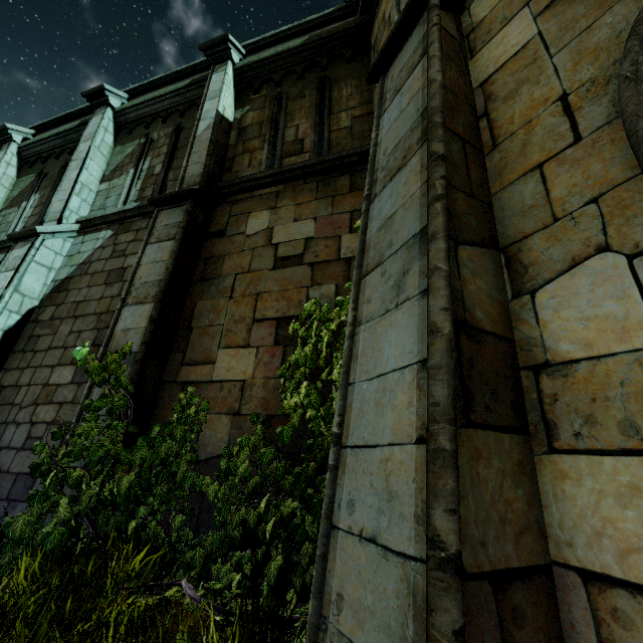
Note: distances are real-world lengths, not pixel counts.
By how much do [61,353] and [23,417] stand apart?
107 cm

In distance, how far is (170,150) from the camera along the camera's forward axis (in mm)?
7465

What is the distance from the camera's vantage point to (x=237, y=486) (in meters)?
3.17

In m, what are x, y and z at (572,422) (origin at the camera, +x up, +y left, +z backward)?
(-0.48, -1.20, -1.54)

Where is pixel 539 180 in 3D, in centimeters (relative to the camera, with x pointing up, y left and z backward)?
(91, -141, -208)

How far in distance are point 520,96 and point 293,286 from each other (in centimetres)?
310

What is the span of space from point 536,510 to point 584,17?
10.3 feet

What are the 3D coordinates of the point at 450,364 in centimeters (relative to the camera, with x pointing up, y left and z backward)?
(-18, -55, -138)

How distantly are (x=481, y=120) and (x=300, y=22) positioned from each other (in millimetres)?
7157

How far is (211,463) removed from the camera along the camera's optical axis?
3691 mm

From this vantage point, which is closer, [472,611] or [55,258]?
[472,611]

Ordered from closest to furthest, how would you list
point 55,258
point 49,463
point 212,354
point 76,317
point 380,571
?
point 380,571, point 49,463, point 212,354, point 76,317, point 55,258

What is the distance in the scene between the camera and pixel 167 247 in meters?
5.00

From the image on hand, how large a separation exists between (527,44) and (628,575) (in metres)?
3.46

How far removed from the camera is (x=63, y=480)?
3186 millimetres

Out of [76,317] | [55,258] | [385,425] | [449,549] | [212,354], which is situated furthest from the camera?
[55,258]

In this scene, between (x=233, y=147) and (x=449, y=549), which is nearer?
(x=449, y=549)

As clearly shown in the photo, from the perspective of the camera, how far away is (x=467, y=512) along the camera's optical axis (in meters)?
1.30

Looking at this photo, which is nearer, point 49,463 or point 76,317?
point 49,463

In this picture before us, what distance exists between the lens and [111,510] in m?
3.21

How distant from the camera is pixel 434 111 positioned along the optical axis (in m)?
2.20

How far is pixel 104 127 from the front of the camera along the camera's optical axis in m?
8.13

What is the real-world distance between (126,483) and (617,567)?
3745 mm
